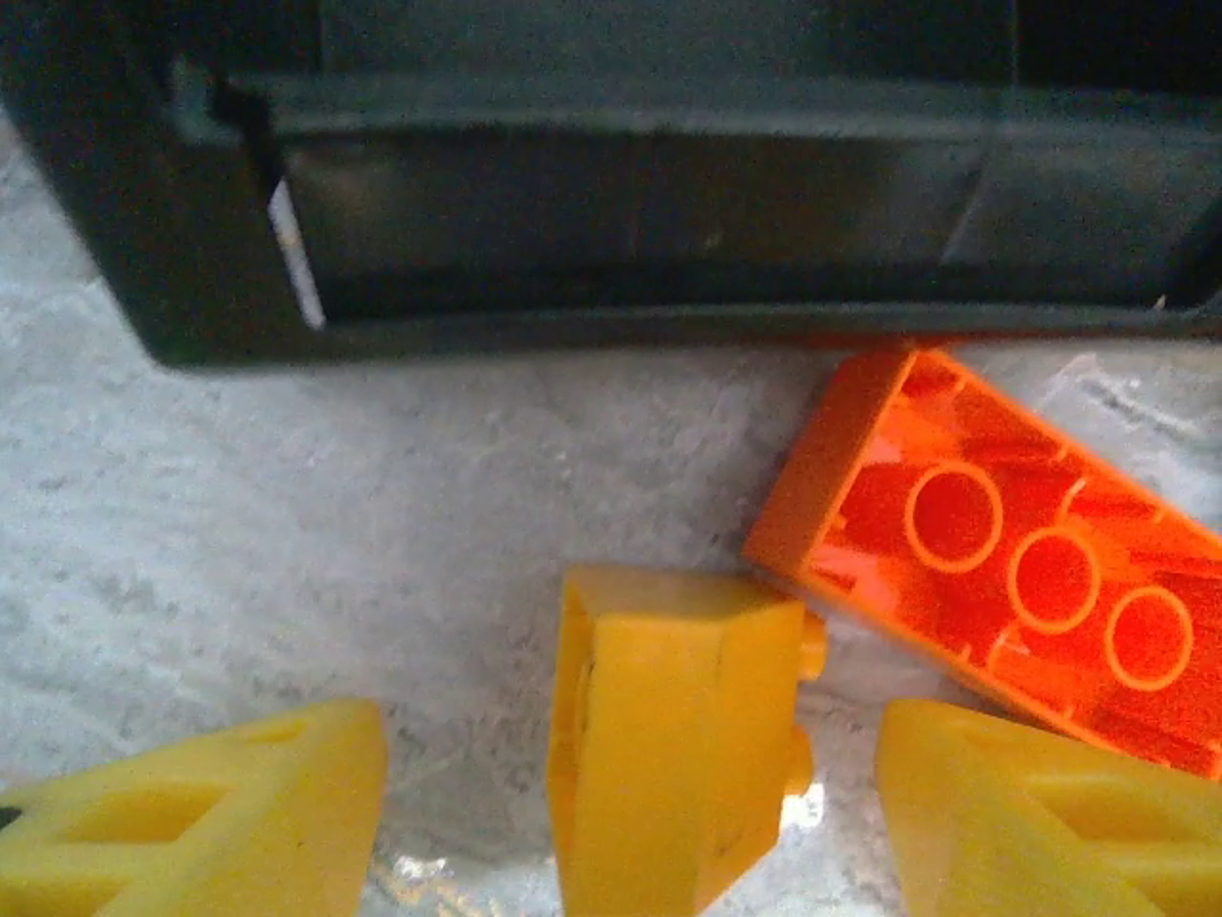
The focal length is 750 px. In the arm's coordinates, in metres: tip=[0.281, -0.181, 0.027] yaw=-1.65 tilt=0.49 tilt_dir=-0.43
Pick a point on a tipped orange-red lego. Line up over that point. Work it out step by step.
Tipped orange-red lego: at (1012, 554)
Spot straight below the gripper: (630, 741)
Offset right in the picture ≈ 0.046 m
Offset up in the picture ≈ 0.024 m
Picture right, in the arm's axes = (cos(yaw), sin(yaw)) = (cos(-1.65), sin(-1.65)) = (-0.079, -0.997)
Picture up, in the arm's axes = (-sin(yaw), cos(yaw)) = (0.997, -0.079)
Move = offset right × picture right + offset up × picture up = 0.046 × (-0.079, -0.997) + 0.024 × (0.997, -0.079) = (0.020, -0.048) m
New position = tip + move = (0.281, -0.181) + (0.020, -0.048) = (0.301, -0.229) m
Length of the move = √(0.020² + (-0.048)²) = 0.052 m
Lined up before moving (within 0.02 m)? 0.052 ≥ 0.02, so no
